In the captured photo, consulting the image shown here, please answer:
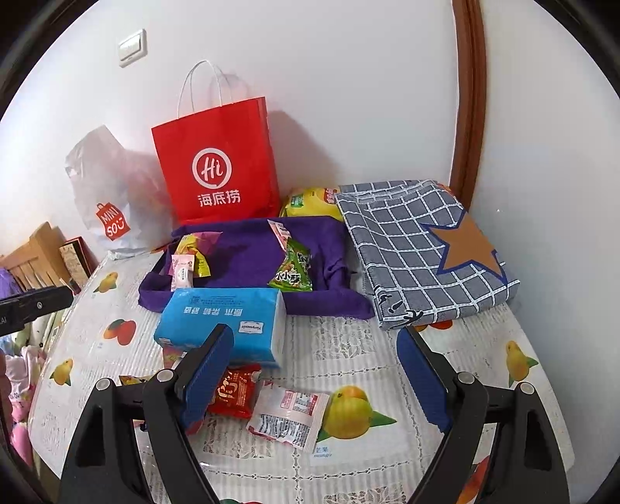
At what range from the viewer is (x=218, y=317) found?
25.0 cm

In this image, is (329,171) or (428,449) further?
(329,171)

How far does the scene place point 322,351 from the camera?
0.28m

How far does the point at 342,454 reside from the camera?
0.17 m

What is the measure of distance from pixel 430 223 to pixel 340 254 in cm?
20.8

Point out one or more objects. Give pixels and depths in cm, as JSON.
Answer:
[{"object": "folded cloth", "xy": [419, 252], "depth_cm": 37.3}]

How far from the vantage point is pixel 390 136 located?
0.48 meters

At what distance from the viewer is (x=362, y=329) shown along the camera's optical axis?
29.7 centimetres

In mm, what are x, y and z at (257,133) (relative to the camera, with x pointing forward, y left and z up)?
(360, 98, 224)

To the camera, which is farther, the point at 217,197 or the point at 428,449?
the point at 217,197

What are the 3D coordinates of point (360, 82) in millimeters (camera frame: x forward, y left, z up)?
(399, -101, 391)

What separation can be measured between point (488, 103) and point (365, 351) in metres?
0.59

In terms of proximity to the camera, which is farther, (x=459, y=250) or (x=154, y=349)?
(x=459, y=250)

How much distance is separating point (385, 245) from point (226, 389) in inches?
12.14

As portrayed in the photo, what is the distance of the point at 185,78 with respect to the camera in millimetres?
351

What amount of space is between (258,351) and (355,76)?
0.54 m

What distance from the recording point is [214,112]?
329mm

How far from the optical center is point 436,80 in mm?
380
